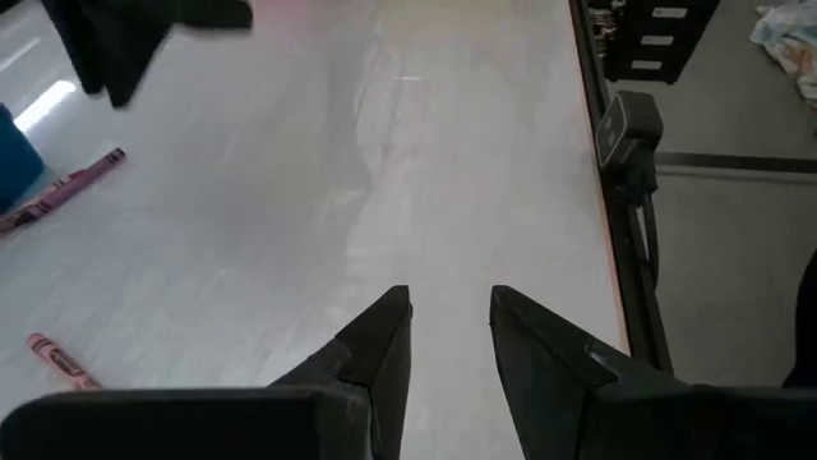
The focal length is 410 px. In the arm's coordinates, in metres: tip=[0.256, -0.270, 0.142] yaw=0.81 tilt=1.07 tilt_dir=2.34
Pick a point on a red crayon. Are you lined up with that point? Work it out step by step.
Red crayon: pixel (44, 346)
Where the gripper would land if lowered vertically: (416, 446)
Offset right in the image ≈ -0.221 m
Offset up in the image ≈ 0.054 m
Image right, in the arm's axes = (cos(yaw), sin(yaw)) = (cos(0.81), sin(0.81)) = (0.689, 0.724)
Image up, in the arm's axes = (-sin(yaw), cos(yaw)) = (-0.724, 0.689)
Move = offset right × image right + offset up × image up = -0.221 × (0.689, 0.724) + 0.054 × (-0.724, 0.689) = (-0.191, -0.123) m
New position = tip + move = (0.256, -0.270) + (-0.191, -0.123) = (0.065, -0.393) m
Length of the move = √((-0.191)² + (-0.123)²) = 0.227 m
Lined up (within 0.02 m)? 0.227 ≥ 0.02, so no
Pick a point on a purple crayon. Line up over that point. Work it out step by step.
Purple crayon: pixel (72, 184)
Where the gripper would land if lowered vertically: (416, 446)
Offset right in the image ≈ -0.264 m
Offset up in the image ≈ 0.180 m
Image right, in the arm's axes = (cos(yaw), sin(yaw)) = (cos(0.81), sin(0.81)) = (0.689, 0.724)
Image up, in the arm's axes = (-sin(yaw), cos(yaw)) = (-0.724, 0.689)
Move = offset right × image right + offset up × image up = -0.264 × (0.689, 0.724) + 0.180 × (-0.724, 0.689) = (-0.312, -0.067) m
New position = tip + move = (0.256, -0.270) + (-0.312, -0.067) = (-0.056, -0.337) m
Length of the move = √((-0.312)² + (-0.067)²) = 0.319 m
Lined up before the move (within 0.02 m)? 0.319 ≥ 0.02, so no
